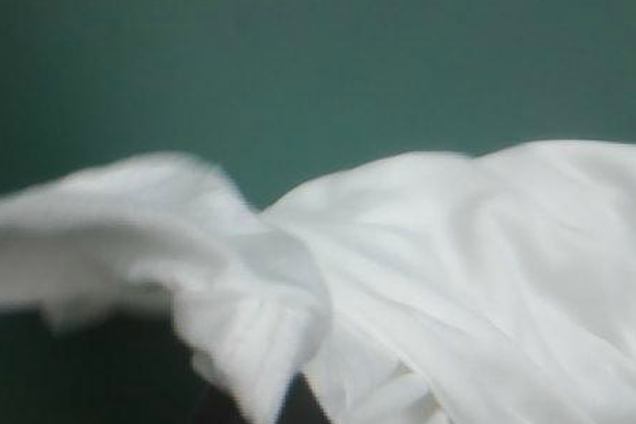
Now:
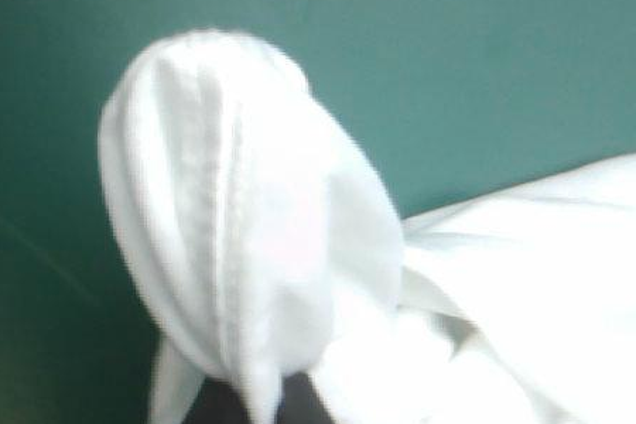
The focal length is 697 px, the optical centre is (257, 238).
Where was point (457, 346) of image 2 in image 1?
[260, 216]
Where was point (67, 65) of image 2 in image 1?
out of view
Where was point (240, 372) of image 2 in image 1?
moved
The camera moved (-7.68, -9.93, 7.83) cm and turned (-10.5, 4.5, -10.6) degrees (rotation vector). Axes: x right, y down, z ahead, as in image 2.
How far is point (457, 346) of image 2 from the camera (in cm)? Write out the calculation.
Same point in image 1: (260, 216)
Lens distortion: small
Without the rotation = (260, 216) rotated by (10.5, -4.5, 10.6) degrees = (221, 82)
Disparity in y = 82 − 346 = -264 px
Pixels from centre = 82 − 238 = -156 px
Depth = (focal length × move down − pixels from centre × move ahead) / disparity = (697 × (-9.93) − (-156) × 7.83) / (-264) = (-6921.21 − (-1221.48)) / (-264) = -5699.73 / (-264) = 21.6 cm
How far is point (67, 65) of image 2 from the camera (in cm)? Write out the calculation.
Same point in image 1: out of view, so can't triangulate
Estimated depth ≈ 20.9 cm
